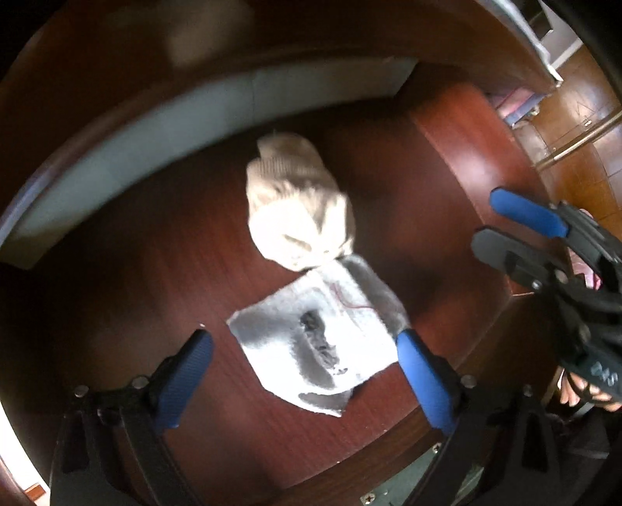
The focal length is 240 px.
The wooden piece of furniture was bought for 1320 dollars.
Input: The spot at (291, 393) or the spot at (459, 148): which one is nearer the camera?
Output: The spot at (291, 393)
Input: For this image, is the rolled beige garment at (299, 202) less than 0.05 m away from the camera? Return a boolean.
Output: False
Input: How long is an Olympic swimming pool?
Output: 50 metres
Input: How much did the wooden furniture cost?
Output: 1320 dollars
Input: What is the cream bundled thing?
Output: It is a bundled piece of cream knitted fabric, possibly a rolled sock or glove.
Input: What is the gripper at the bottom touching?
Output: Its right blue-tipped finger appears to be at the edge of the grey and white cloth, but it isn't clearly gripping anything.
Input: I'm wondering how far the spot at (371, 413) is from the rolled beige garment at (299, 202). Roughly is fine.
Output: 0.14 m
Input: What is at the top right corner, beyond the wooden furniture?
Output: It is a floor of shiny brown tiles.
